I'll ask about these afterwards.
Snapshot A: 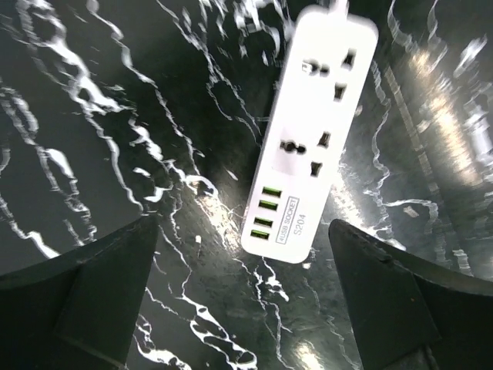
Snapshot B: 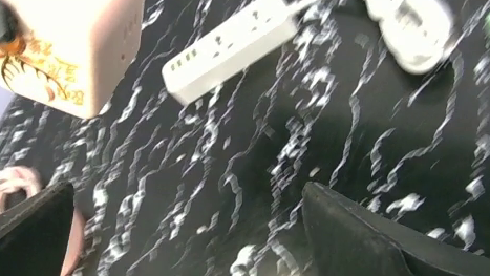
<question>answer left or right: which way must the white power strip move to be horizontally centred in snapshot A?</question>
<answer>Left</answer>
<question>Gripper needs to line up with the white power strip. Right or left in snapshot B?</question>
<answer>Right</answer>
